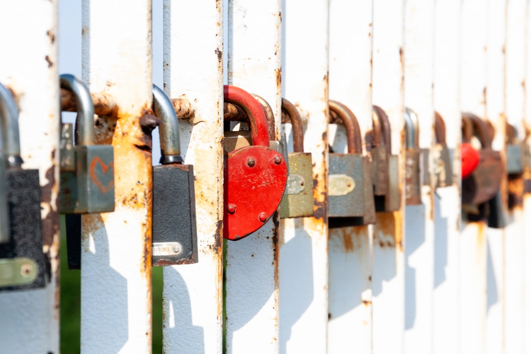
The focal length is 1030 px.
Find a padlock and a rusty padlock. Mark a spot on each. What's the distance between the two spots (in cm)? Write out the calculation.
Padlock: at (172, 193), depth ≈ 58.3 cm
Rusty padlock: at (251, 173), depth ≈ 67.3 cm
Gap across the image ≈ 4.5 cm
Depth gap = 67.3 - 58.3 = 9.0 cm
Total distance = √(gap across the image² + depth gap²) = √(4.5² + 9.0²) = 10.1 cm
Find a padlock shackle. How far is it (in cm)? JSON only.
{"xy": [166, 128], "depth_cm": 58.6}
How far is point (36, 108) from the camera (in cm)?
51.0
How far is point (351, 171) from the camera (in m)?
0.829
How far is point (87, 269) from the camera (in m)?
0.580
